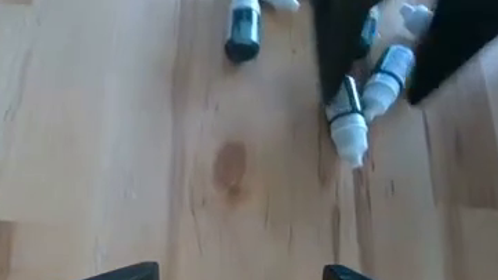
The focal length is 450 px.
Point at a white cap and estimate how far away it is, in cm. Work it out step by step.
Position in the image: (348, 127)
Opposite edges: (343, 116), (360, 165)
Span in pixels = sqrt((360 - 343)**2 + (165 - 116)**2) = 52 px
Physical span ~ 2.6 cm
Depth = focal length * physical span / span in pixels = 450 * 2.6 / 52 = 22.5 cm
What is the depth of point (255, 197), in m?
0.22
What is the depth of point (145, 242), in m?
0.21
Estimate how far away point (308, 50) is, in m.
0.26
